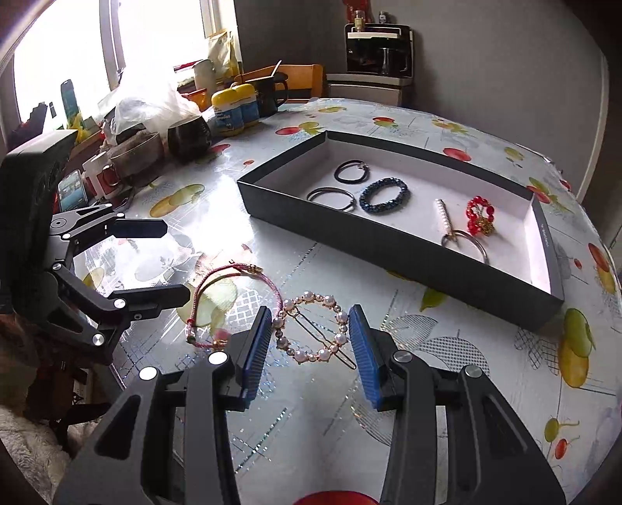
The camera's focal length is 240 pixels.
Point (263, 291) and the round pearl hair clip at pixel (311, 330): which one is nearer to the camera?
the round pearl hair clip at pixel (311, 330)
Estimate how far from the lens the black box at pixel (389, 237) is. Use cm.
15.4 centimetres
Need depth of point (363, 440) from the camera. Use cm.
9.6 centimetres
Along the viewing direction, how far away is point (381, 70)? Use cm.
96.8 centimetres
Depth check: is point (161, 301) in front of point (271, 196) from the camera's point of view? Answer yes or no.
yes
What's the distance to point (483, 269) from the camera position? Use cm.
12.0 centimetres
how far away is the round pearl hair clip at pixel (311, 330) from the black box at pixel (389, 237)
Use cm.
8.0 centimetres
